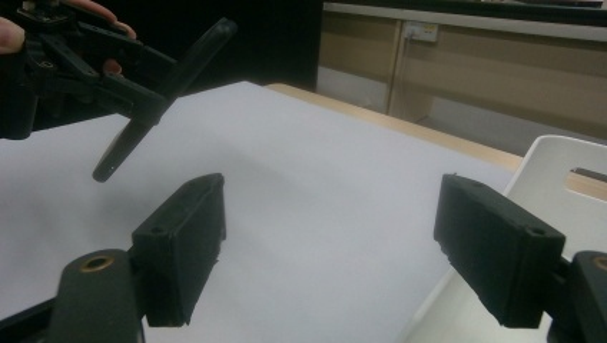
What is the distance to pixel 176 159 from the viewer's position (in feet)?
1.30

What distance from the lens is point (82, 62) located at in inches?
7.94

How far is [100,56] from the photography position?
0.26m

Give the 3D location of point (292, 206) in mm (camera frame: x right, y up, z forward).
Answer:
(-11, -36, 319)

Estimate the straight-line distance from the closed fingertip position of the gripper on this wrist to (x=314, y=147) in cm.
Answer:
31.7

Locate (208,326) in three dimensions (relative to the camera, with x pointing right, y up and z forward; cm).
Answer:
(-6.4, -10.4, 20.7)

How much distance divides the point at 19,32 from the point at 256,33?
1.51 m

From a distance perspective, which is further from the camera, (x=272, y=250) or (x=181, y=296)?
(x=272, y=250)

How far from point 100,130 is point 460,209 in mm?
513

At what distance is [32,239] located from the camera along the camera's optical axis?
273 millimetres

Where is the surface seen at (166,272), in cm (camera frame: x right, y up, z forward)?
(-2.9, -2.1, 6.5)

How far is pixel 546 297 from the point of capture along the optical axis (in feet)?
0.23

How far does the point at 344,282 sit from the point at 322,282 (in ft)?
0.05

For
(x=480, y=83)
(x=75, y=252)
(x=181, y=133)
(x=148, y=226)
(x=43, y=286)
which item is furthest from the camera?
(x=480, y=83)

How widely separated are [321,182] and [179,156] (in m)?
0.19

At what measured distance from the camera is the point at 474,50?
144.4 cm

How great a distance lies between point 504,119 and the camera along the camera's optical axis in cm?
186.3

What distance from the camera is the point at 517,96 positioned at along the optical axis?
1415 mm

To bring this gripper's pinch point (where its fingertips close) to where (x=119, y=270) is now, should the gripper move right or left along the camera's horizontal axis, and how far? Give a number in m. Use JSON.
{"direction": "left", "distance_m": 0.044}

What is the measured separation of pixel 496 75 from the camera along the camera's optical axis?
1.43 m

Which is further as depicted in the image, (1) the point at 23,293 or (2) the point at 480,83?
(2) the point at 480,83

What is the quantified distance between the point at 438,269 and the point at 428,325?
131mm

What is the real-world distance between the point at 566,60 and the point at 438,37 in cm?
52.5

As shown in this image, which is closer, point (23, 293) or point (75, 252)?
point (23, 293)

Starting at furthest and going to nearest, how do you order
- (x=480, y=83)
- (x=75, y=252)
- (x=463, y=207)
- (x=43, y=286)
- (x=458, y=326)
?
1. (x=480, y=83)
2. (x=75, y=252)
3. (x=43, y=286)
4. (x=458, y=326)
5. (x=463, y=207)

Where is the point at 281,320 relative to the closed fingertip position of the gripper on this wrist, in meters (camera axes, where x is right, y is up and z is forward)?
(-0.024, -0.095, 0.099)

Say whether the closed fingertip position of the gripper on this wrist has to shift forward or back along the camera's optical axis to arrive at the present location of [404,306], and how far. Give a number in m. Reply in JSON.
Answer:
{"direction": "forward", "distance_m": 0.109}
